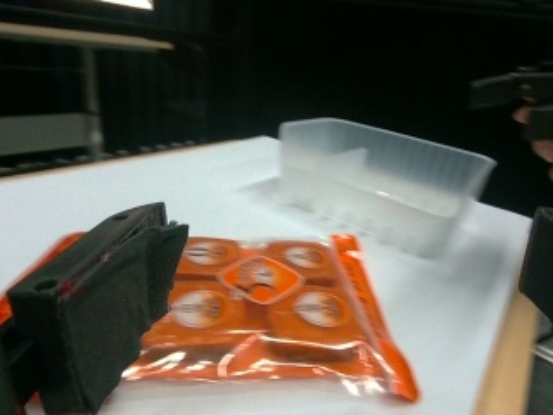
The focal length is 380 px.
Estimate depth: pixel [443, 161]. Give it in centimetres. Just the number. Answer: 46.3
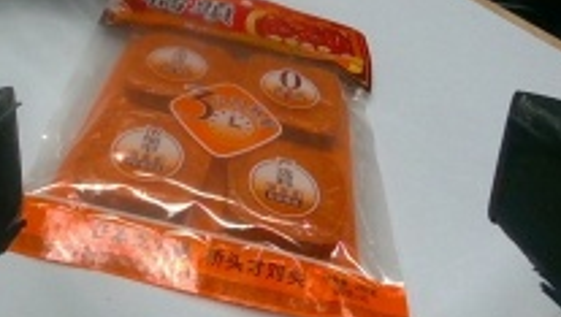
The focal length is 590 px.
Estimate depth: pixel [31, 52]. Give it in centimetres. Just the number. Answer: 35.2
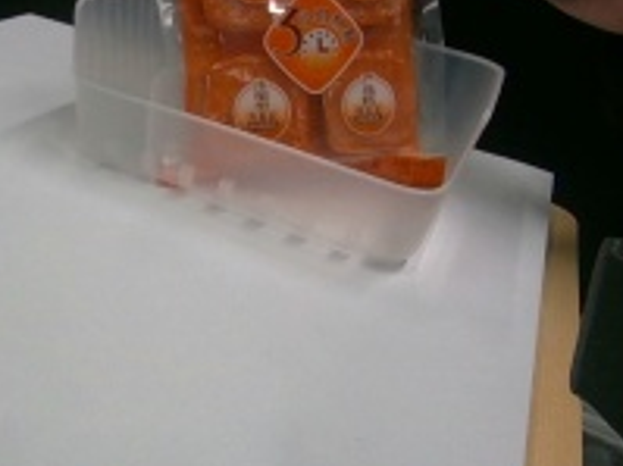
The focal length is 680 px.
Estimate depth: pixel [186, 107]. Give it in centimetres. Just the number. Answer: 39.9
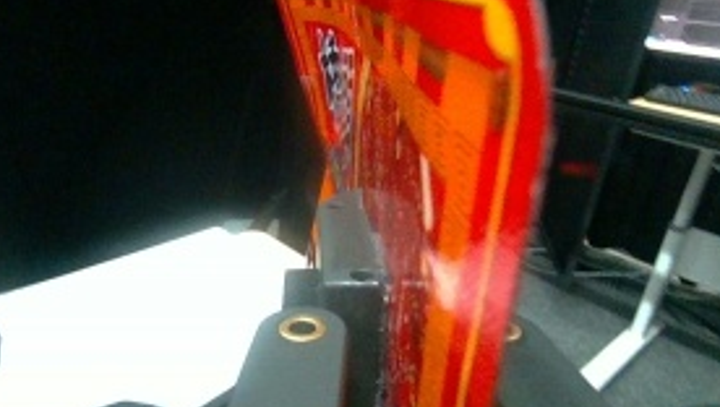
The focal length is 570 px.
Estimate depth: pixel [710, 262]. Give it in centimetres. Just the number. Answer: 166.2
